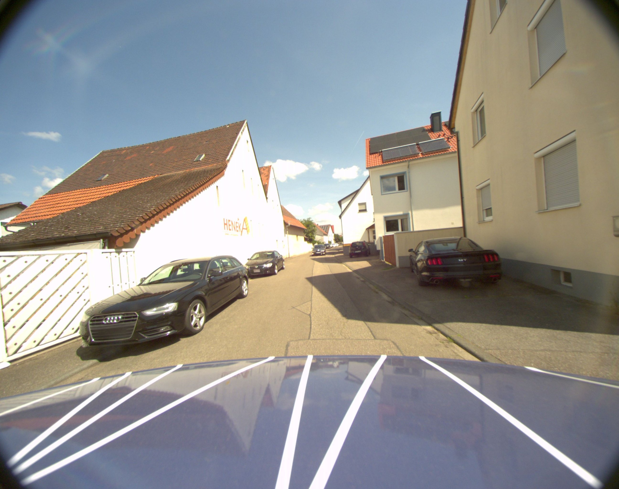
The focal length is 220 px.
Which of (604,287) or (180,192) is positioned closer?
(604,287)

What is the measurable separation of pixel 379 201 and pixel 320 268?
629cm

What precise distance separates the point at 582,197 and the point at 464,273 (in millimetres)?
2327

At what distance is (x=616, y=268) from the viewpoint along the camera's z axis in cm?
343

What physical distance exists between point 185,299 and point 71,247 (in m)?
3.60

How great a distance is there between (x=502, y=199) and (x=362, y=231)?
70.1ft

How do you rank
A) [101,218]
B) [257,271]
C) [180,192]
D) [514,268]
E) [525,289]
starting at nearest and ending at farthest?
[525,289]
[514,268]
[101,218]
[180,192]
[257,271]

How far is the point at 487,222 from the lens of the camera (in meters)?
7.97

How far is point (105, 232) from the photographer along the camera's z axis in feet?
17.5

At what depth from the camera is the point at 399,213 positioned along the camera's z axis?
14898 millimetres

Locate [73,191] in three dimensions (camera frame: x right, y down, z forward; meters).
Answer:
(-15.06, -3.54, 13.82)

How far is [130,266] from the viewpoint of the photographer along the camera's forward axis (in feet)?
18.2

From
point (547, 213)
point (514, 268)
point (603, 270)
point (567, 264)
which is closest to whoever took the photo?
point (603, 270)

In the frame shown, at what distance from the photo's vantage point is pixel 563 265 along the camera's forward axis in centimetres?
447

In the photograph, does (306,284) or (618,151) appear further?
(306,284)

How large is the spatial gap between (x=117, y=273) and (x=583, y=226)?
384 inches

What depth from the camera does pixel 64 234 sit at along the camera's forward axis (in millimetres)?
5738

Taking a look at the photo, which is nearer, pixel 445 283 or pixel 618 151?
pixel 618 151

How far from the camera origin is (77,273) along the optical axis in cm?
443

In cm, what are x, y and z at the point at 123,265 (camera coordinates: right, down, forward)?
(-468, 47, 542)

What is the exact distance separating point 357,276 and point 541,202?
659 cm

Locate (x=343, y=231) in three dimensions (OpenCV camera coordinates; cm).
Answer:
(423, -199, 2838)

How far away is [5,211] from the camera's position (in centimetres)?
1836
